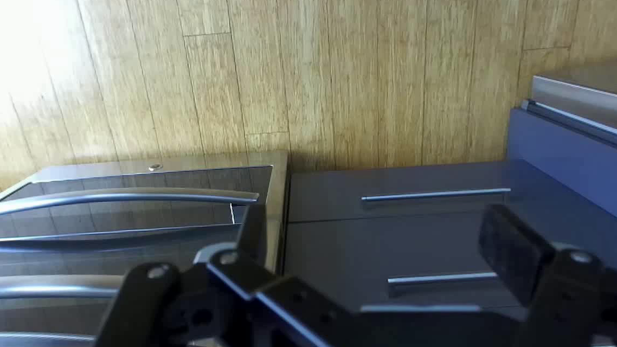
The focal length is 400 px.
how far away is point (352, 140) from point (527, 179)
[A] 38.3 inches
[B] 18.9 inches
Answer: [B]
Which is at less depth: point (261, 185) or point (553, 302)?
[A] point (261, 185)
[B] point (553, 302)
Answer: [B]
Pick the farther one: point (352, 140) or point (111, 246).
[A] point (352, 140)
[B] point (111, 246)
Answer: [A]
In this picture, how far from the camera is point (154, 284)?
[A] 7.1 inches
[B] 3.9 inches
Answer: [B]
Taking depth into account, what's the distance between point (154, 284) and point (553, 302)?
[A] 3.7 inches
[B] 0.8 inches
[C] 2.2 inches
[D] 1.3 inches
Answer: [A]
Need to know if point (155, 273) is further from the camera than point (527, 179).
[A] Yes
[B] No
Answer: [B]
